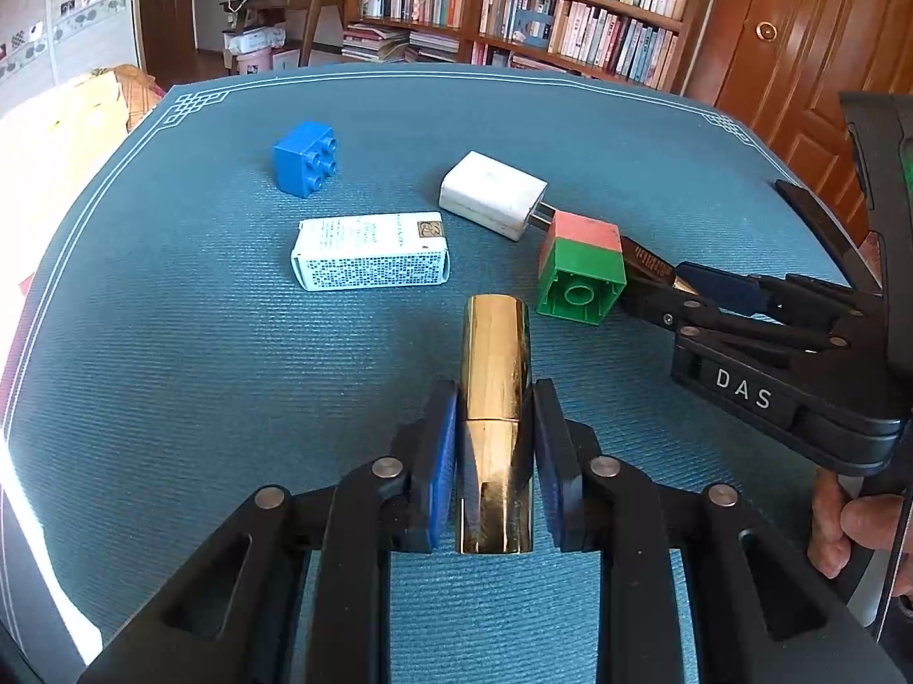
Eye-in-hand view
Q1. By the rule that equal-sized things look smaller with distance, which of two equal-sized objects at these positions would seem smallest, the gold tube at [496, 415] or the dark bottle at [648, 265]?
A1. the dark bottle

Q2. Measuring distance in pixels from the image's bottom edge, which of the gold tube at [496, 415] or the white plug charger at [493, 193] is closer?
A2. the gold tube

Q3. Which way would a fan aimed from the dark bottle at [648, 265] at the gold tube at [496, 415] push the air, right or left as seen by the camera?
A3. left

